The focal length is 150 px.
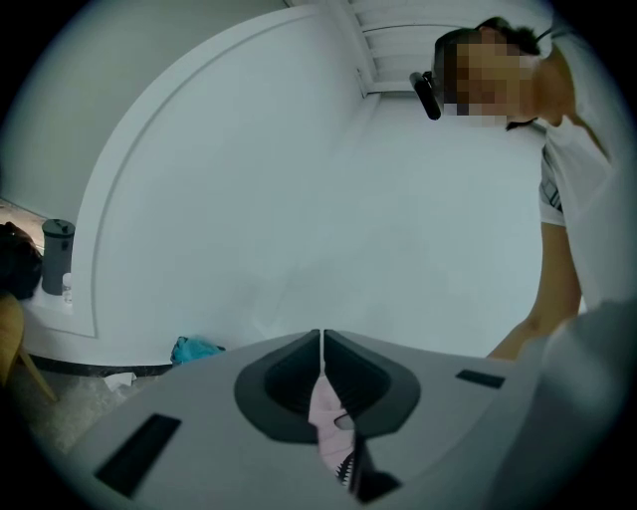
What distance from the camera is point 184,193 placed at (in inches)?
17.33

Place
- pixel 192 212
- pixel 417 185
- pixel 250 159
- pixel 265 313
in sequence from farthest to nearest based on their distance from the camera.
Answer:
1. pixel 265 313
2. pixel 417 185
3. pixel 250 159
4. pixel 192 212

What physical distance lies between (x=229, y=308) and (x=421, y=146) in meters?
1.614

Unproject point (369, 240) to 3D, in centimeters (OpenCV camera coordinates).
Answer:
(28.2, -7.8, 80.6)

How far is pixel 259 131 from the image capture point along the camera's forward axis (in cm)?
57.5

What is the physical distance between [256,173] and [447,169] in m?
1.095

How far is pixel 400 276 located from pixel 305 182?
2.597 feet

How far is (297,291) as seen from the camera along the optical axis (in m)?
0.932

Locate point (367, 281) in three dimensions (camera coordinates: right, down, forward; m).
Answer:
(0.256, 0.141, 0.759)

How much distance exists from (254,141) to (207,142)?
222 mm

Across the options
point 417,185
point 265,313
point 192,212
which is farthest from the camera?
point 265,313

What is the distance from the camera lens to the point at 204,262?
1.959 ft

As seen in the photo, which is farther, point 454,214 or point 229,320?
point 229,320

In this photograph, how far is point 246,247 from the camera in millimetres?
749

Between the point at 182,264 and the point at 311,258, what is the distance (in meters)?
0.688

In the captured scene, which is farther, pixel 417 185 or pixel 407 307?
pixel 417 185

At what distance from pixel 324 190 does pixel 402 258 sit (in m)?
0.688

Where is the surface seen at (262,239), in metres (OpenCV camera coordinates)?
(-0.318, -0.085, 0.813)

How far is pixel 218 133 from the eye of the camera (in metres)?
0.445

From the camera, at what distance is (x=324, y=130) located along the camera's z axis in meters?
0.877

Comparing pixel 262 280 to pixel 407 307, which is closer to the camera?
pixel 407 307

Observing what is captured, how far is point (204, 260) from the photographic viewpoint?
23.40 inches

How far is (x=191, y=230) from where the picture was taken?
20.14 inches
